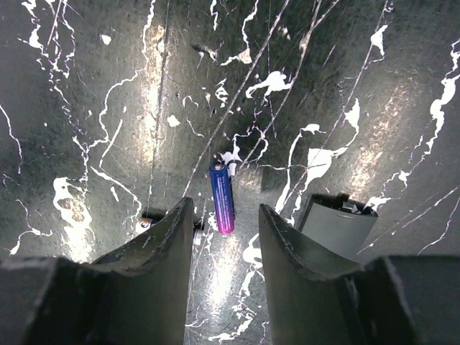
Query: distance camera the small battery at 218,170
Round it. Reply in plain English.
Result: The range from the camera to the small battery at 218,170 is 15 centimetres.
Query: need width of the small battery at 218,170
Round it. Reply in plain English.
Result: The real width of the small battery at 218,170 is roughly 1 centimetre.
